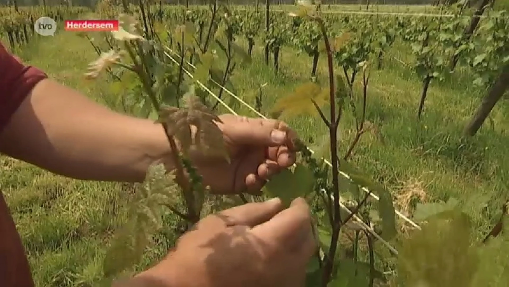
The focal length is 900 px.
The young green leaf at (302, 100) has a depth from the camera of 43 inches.
